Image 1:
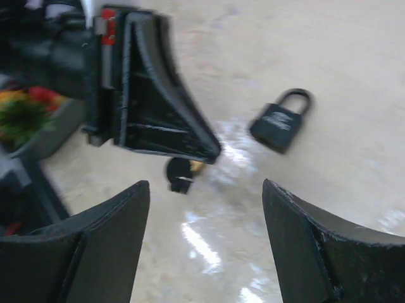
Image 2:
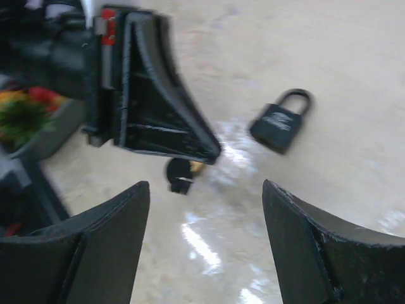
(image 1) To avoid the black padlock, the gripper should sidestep left.
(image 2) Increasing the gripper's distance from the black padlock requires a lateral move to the left.
